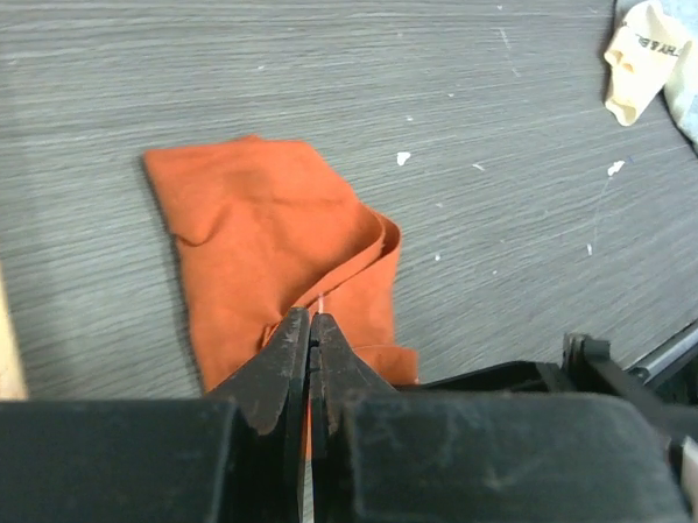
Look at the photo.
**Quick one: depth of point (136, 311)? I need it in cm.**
Maybe 20.5 cm.

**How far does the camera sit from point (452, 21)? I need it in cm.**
Its depth is about 35.0 cm.

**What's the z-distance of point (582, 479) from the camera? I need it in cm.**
3.2 cm.

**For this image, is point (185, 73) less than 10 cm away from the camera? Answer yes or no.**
No

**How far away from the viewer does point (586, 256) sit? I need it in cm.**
Somewhere near 39.3 cm.

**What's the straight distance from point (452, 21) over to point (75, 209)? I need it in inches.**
Straight line: 10.9 in.

